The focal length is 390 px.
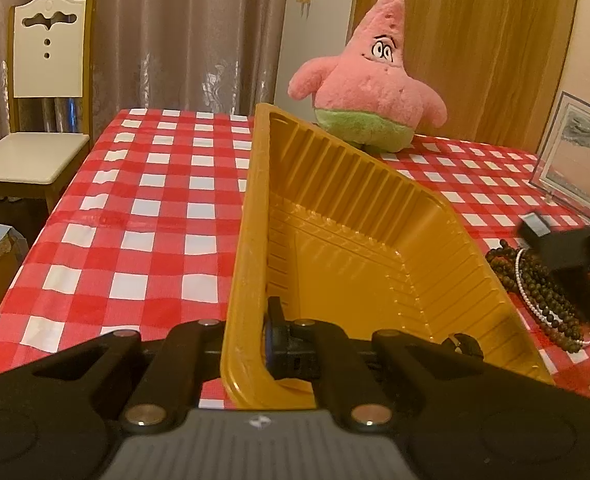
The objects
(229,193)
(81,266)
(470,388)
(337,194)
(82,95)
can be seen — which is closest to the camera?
(470,388)

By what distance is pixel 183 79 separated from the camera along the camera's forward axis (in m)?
1.350

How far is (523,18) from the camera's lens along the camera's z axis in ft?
1.848

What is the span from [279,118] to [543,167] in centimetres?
50.3

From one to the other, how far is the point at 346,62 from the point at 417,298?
35.4cm

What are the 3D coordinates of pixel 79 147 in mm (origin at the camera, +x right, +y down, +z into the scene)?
(-764, -321, 1188)

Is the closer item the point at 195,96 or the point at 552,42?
the point at 552,42

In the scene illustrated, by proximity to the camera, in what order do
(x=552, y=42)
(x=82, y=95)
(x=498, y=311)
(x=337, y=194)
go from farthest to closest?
(x=82, y=95) > (x=552, y=42) > (x=337, y=194) > (x=498, y=311)

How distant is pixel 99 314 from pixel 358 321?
182mm

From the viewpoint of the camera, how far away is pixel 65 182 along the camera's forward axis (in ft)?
3.586

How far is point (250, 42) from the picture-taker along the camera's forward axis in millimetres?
1297

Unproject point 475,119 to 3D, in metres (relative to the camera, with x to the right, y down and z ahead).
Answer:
(0.365, -0.233, 0.685)

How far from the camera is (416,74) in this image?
61.2cm

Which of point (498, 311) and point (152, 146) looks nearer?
point (498, 311)

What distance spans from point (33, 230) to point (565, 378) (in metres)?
1.549

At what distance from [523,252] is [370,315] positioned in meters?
0.237

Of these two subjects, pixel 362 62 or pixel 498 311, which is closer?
pixel 498 311

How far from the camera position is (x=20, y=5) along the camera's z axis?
955 millimetres

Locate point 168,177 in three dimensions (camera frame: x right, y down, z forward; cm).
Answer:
(-14.1, -6.9, 41.0)

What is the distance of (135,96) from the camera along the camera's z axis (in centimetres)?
133.8

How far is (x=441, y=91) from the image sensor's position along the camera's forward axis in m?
0.640

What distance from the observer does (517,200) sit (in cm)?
52.8

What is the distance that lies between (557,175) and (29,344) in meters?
0.723
